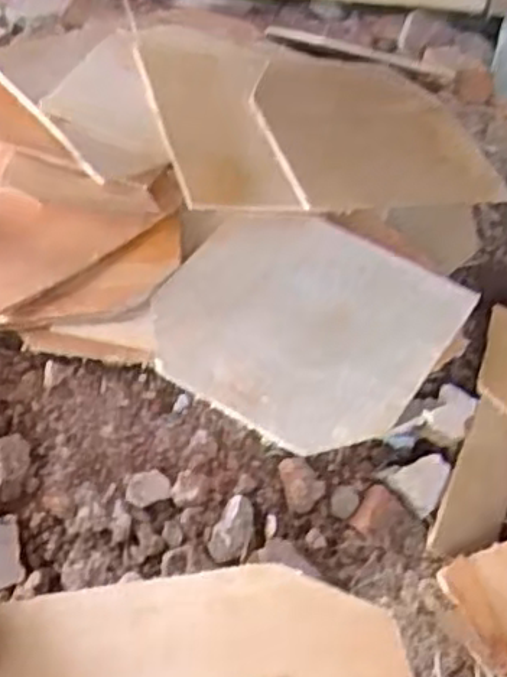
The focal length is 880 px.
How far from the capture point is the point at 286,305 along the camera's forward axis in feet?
2.358

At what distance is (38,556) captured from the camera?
2.135 ft

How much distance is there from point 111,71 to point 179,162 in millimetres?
121

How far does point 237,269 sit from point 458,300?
181 millimetres

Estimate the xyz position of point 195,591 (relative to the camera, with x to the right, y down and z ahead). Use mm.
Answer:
(-36, 158, 536)

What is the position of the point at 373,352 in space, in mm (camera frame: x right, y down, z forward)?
(94, 12, 694)

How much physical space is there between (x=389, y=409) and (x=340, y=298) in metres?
0.107

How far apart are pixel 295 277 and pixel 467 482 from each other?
218 millimetres

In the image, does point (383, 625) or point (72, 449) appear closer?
point (383, 625)

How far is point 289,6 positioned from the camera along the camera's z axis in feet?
4.002

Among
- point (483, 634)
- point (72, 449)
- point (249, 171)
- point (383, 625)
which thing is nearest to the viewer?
point (383, 625)

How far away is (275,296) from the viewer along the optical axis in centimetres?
72.3

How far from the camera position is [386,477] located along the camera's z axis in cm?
70.3

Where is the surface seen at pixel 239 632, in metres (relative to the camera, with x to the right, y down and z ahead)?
(-0.009, 0.176, 0.511)

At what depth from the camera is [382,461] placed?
2.367ft

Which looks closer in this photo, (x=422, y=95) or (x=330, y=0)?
(x=422, y=95)

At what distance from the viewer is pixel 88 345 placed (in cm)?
73.1

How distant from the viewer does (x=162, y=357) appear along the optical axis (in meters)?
0.685

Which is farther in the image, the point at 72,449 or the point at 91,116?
the point at 91,116

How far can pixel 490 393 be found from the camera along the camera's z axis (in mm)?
721

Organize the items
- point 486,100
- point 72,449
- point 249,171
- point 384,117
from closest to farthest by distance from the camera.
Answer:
point 72,449 → point 249,171 → point 384,117 → point 486,100

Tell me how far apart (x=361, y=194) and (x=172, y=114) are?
187 mm

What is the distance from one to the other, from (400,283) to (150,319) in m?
0.207
